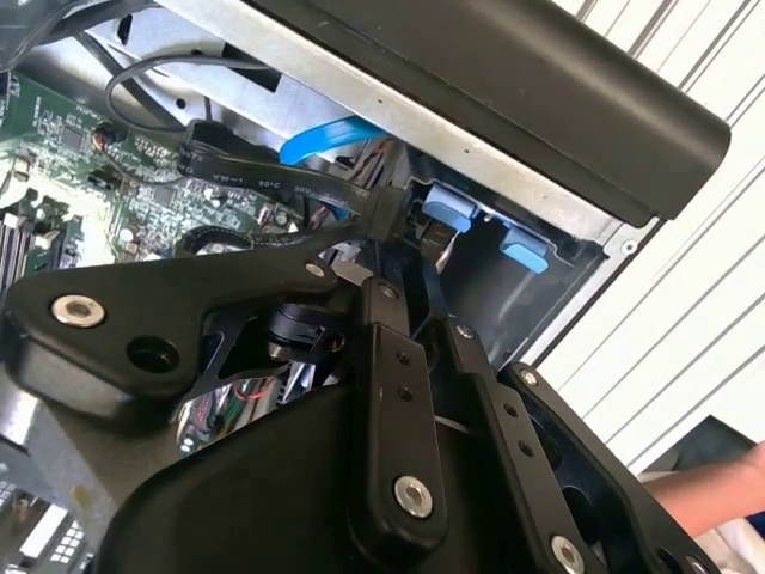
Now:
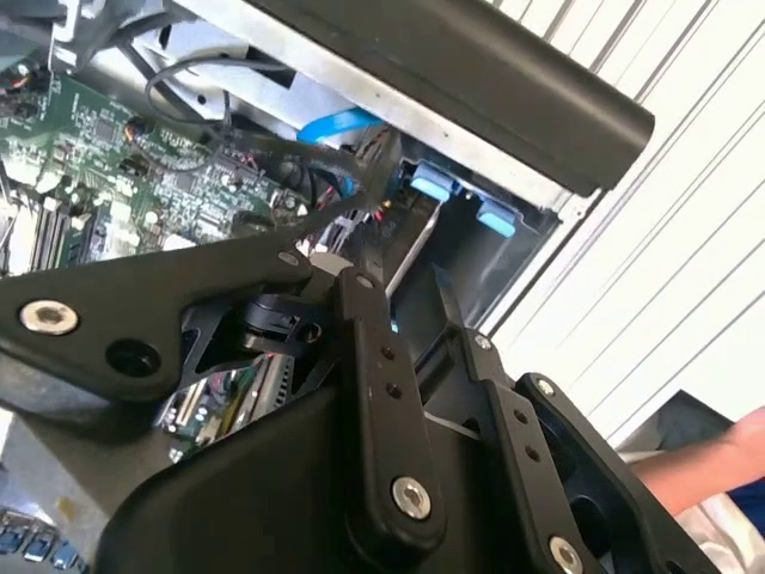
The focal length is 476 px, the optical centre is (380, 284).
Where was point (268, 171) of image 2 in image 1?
[255, 184]
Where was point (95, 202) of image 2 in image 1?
[63, 218]
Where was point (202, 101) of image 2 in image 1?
[182, 105]
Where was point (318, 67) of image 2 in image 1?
[306, 67]
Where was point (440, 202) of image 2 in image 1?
[457, 232]
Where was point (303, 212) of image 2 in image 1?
[294, 229]
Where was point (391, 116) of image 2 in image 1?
[397, 127]
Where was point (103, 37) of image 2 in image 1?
[43, 28]
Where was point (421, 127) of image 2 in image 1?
[434, 140]
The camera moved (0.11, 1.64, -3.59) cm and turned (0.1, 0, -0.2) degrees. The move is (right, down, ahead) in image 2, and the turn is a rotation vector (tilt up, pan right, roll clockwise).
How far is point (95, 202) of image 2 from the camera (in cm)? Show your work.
In image 1: (63, 218)
Lens distortion: small
Without the rotation = (63, 218) rotated by (-0.1, 0, 0.2) degrees = (63, 218)
Parallax in x = 63 − 95 = -32 px
Pixels from centre = 63 − 380 = -317 px
Depth = (focal length × move right − pixels from centre × move ahead) ÷ parallax = (476 × 0.11 − (-317) × (-3.59)) ÷ (-32) = (52.36 − 1138.03) ÷ (-32) = -1085.67 ÷ (-32) = 33.9 cm
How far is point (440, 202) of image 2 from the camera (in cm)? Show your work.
In image 1: (457, 232)
Lens distortion: small
Without the rotation = (457, 232) rotated by (-0.1, 0, 0.2) degrees = (457, 233)
Parallax in y = 233 − 202 = 31 px
Pixels from centre = 233 − 284 = -51 px
Depth = (focal length × move down − pixels from centre × move ahead) ÷ parallax = (476 × 1.64 − (-51) × (-3.59)) ÷ 31 = (780.64 − 183.09) ÷ 31 = 597.55 ÷ 31 = 19.3 cm
